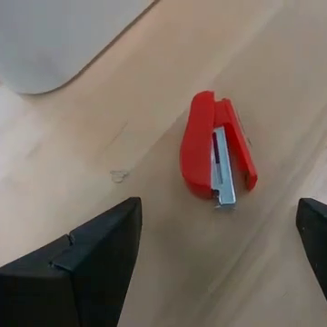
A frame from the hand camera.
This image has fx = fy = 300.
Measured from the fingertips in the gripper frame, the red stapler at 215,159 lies 0.2cm to the left, 2.1cm up and 0.4cm forward.
